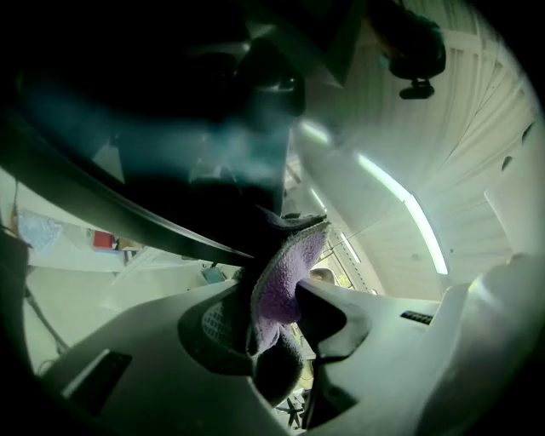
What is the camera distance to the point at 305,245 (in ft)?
0.309

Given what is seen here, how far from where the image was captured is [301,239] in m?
0.091

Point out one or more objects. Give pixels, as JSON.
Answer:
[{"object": "cloth", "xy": [285, 282]}]

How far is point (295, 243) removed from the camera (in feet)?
0.292
